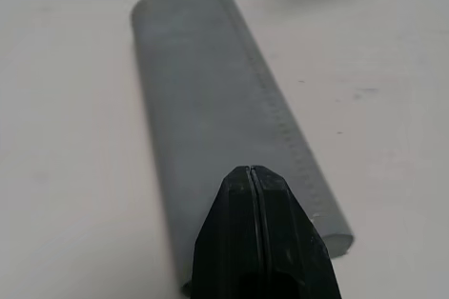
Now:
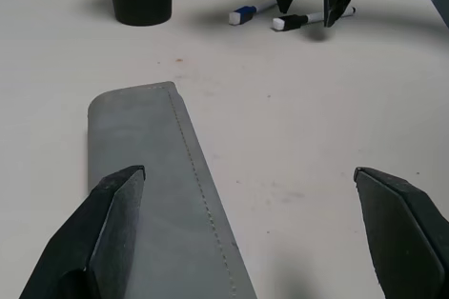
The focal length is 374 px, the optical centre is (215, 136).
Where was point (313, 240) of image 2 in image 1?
[393, 141]
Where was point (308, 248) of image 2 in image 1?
[388, 149]
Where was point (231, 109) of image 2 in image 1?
[286, 0]
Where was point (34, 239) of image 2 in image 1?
[100, 159]
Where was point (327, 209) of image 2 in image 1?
[407, 106]
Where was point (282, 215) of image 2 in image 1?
[356, 116]
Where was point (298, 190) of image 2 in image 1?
[372, 87]
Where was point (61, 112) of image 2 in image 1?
[102, 25]
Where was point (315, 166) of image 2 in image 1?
[389, 57]
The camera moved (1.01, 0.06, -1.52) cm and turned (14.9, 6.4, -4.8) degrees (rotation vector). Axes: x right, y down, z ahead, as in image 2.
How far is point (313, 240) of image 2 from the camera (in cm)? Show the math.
Match in image 1: (393, 141)
Lens distortion: small
With the camera's turn undone = (393, 141) rotated by (-14.9, -6.4, 4.8) degrees = (345, 252)
Shift in x = 345 - 313 = 32 px
Pixels from centre = 345 - 215 = 130 px
Depth = (focal length * move right - pixels from centre * move ahead) / shift = (374 * 1.01 - 130 * (-1.52)) / 32 = (377.74 - (-197.6)) / 32 = 575.34 / 32 = 18.0 cm
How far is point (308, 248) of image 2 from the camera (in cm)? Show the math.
Match in image 1: (388, 149)
Lens distortion: small
With the camera's turn undone = (388, 149) rotated by (-14.9, -6.4, 4.8) degrees = (341, 260)
Shift in x = 341 - 308 = 33 px
Pixels from centre = 341 - 215 = 126 px
Depth = (focal length * move right - pixels from centre * move ahead) / shift = (374 * 1.01 - 126 * (-1.52)) / 33 = (377.74 - (-191.52)) / 33 = 569.26 / 33 = 17.3 cm
